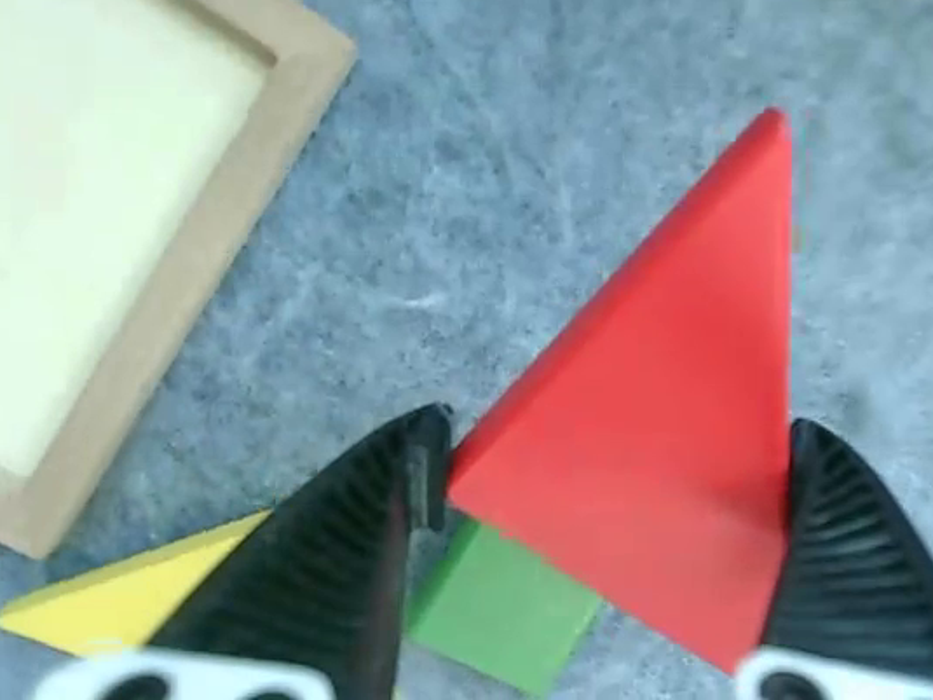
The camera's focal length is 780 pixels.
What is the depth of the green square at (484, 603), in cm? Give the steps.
Physical size ≈ 3.6 cm
Endpoints: (430, 571), (569, 654)
Size in pixels = √((569 - 430)² + (654 - 571)²) = 162 px
Distance = focal length × physical size / size in pixels = 780 × 3.6 / 162 = 17.3 cm
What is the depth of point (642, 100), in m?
0.159
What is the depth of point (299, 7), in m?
0.141
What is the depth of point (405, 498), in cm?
10.4
